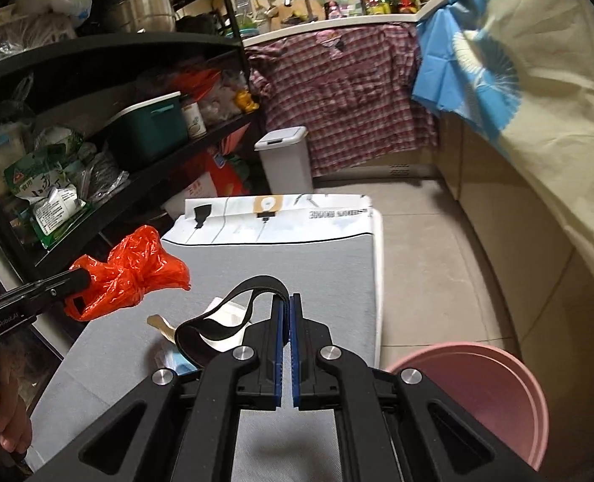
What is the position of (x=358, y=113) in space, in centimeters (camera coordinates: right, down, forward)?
(28.2, -56.8, 103.5)

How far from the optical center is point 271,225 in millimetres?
487

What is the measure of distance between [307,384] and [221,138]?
88.5cm

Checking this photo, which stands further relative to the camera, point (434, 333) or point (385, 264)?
point (385, 264)

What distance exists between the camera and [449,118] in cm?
75.6

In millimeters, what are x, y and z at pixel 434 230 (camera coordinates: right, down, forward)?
(508, -37, 860)

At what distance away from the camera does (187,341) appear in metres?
0.127

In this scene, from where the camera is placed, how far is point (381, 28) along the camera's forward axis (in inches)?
30.35

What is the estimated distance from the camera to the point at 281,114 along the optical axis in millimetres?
1116

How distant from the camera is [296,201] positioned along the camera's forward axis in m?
0.508

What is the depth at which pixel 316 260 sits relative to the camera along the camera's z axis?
381 mm

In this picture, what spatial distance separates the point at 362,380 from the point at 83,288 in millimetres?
207

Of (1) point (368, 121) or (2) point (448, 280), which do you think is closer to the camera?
(2) point (448, 280)

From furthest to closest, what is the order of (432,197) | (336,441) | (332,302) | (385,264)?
1. (432,197)
2. (385,264)
3. (332,302)
4. (336,441)

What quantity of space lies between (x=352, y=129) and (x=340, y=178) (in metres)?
0.279

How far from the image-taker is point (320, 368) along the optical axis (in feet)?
0.244

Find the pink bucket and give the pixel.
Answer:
[495, 377]

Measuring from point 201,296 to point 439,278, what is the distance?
0.652 meters
